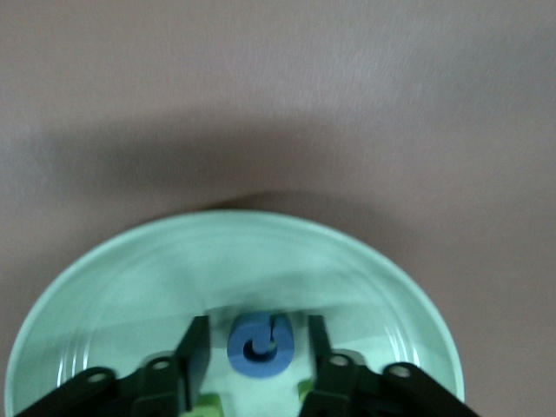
distant one of the point at 485,82, the point at 168,335 = The point at 168,335.
the point at 221,89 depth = 5.4 inches.
camera range to the point at 335,181 = 5.8 inches.
distance from camera to the point at 296,351 = 6.5 inches.
camera range to the point at 407,209 = 5.9 inches.
the point at 151,139 depth from viewpoint = 5.6 inches.
